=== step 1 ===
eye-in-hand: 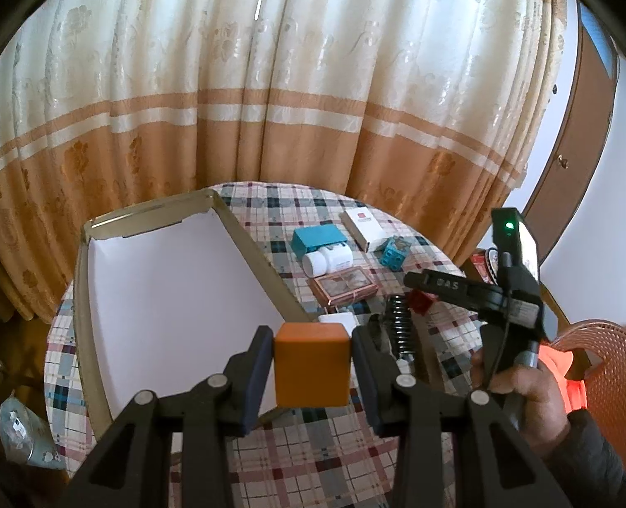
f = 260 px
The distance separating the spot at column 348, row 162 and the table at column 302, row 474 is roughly 50.3 cm.
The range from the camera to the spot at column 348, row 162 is 48.7 cm.
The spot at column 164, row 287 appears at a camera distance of 24.2 cm.
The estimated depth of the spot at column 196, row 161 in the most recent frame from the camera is 46.1 cm.
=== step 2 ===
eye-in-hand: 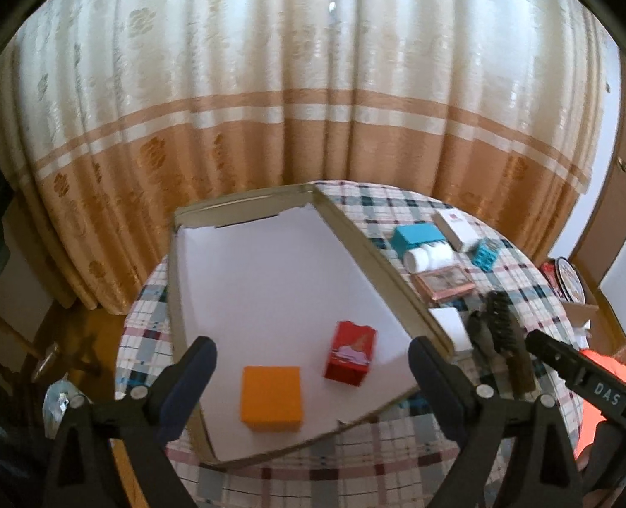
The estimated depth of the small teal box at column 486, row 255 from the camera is 29.5 cm.
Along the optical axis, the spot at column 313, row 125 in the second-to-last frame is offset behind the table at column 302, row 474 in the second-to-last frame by 31.0 cm.
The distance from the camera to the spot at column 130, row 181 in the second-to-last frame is 40.1 cm.
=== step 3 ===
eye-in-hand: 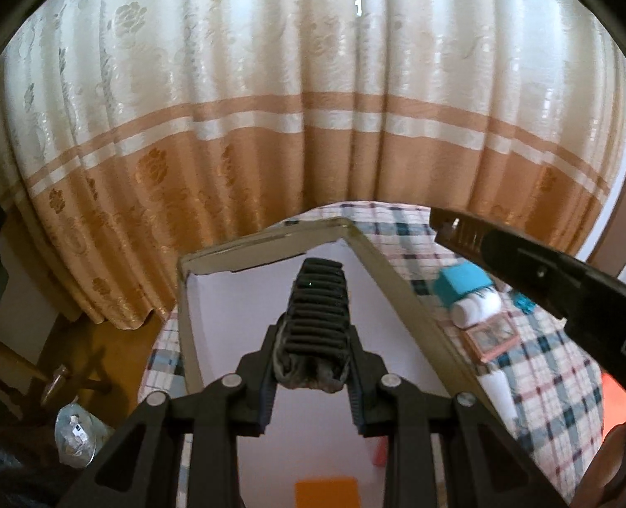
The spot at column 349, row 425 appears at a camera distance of 16.4 cm.
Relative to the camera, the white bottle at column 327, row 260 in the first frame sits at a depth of 29.9 cm.
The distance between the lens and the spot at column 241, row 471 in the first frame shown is 13.4 cm.
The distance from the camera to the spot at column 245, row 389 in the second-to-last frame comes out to 13.8 cm.
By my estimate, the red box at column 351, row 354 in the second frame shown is 17.1 cm from the camera.
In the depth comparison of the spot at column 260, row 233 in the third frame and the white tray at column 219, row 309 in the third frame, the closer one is the white tray at column 219, row 309 in the third frame.
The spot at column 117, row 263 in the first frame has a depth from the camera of 24.1 cm.
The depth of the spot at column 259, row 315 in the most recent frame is 23.9 cm.
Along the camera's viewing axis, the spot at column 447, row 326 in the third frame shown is 24.2 cm out.
